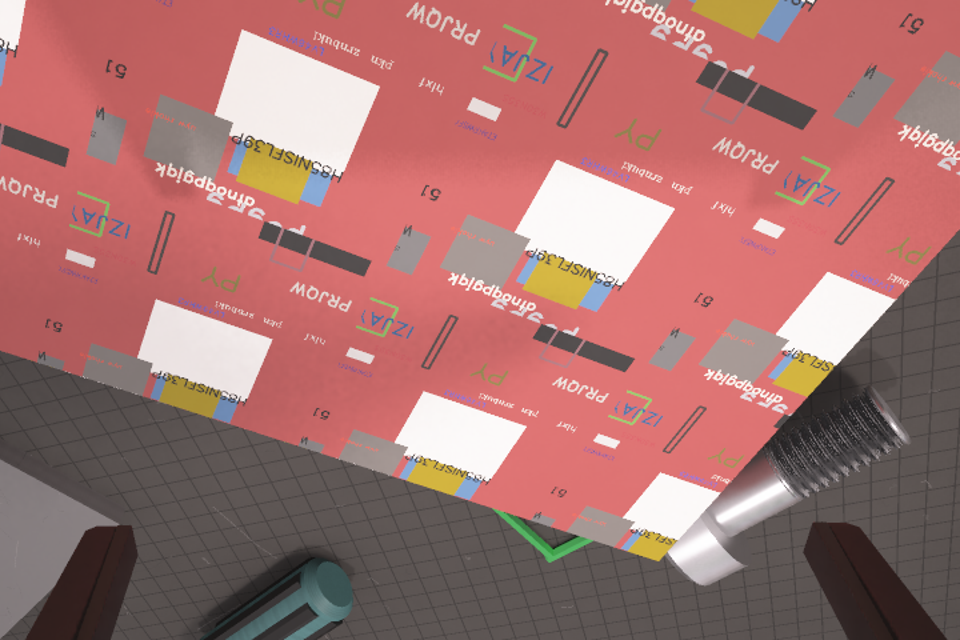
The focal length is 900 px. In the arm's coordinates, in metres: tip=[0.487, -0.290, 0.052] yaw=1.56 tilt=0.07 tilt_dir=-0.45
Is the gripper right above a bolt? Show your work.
Bolt: pixel (784, 482)
Where the gripper would land: (456, 272)
Offset right in the image ≈ 0.099 m
Offset up in the image ≈ -0.095 m
Image right, in the arm's axes = (cos(yaw), sin(yaw)) = (cos(1.56), sin(1.56)) = (0.011, 1.000)
Image up, in the arm's axes = (-sin(yaw), cos(yaw)) = (-1.000, 0.011)
Move = offset right * image right + offset up * image up = 0.099 * (0.011, 1.000) + (-0.095) * (-1.000, 0.011) = (0.096, 0.098) m
Target = tip + move = (0.487, -0.290) + (0.096, 0.098) = (0.583, -0.192) m
Distance to move = sqrt(0.096^2 + 0.098^2) = 0.137 m
Lined up (within 0.02 m)? 0.137 >= 0.02, so no
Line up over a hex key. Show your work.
Hex key: pixel (540, 543)
Where the gripper would land: (456, 272)
Offset right in the image ≈ 0.037 m
Offset up in the image ≈ -0.151 m
Image right, in the arm's axes = (cos(yaw), sin(yaw)) = (cos(1.56), sin(1.56)) = (0.011, 1.000)
Image up, in the arm's axes = (-sin(yaw), cos(yaw)) = (-1.000, 0.011)
Move = offset right * image right + offset up * image up = 0.037 * (0.011, 1.000) + (-0.151) * (-1.000, 0.011) = (0.151, 0.035) m
Target = tip + move = (0.487, -0.290) + (0.151, 0.035) = (0.638, -0.255) m
Distance to move = sqrt(0.151^2 + 0.035^2) = 0.155 m
Lined up already (within 0.02 m)? 0.155 >= 0.02, so no
